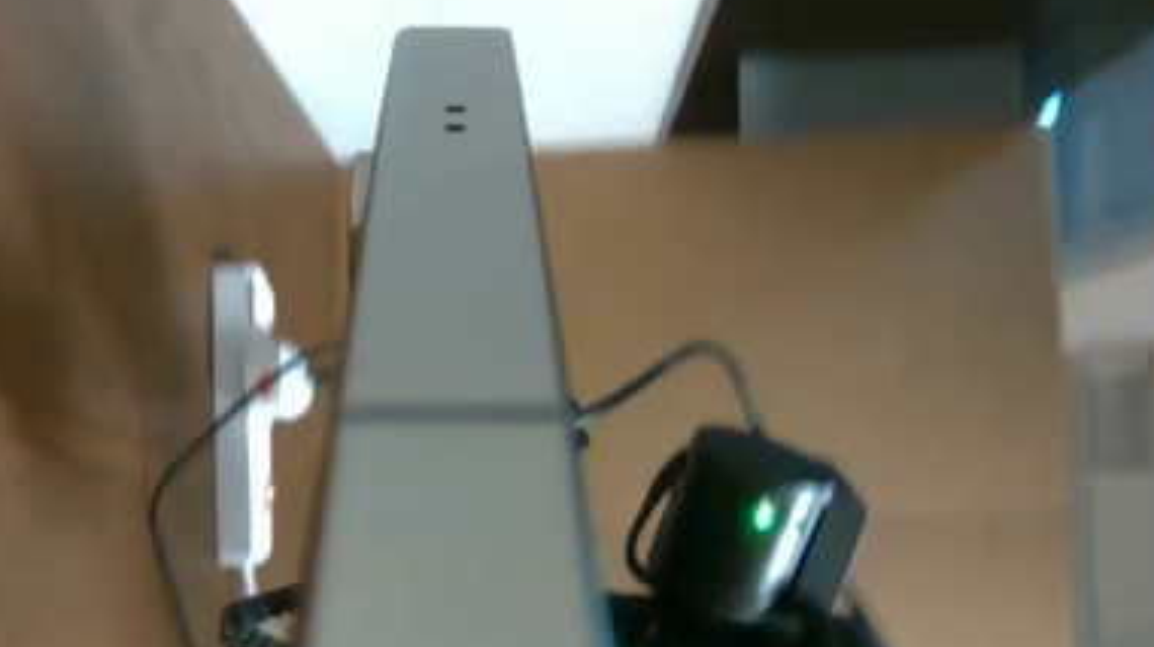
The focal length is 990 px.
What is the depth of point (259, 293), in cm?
72.2
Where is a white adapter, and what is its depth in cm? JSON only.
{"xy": [247, 356], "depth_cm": 70.8}
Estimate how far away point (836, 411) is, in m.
1.071
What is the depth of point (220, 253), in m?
0.738
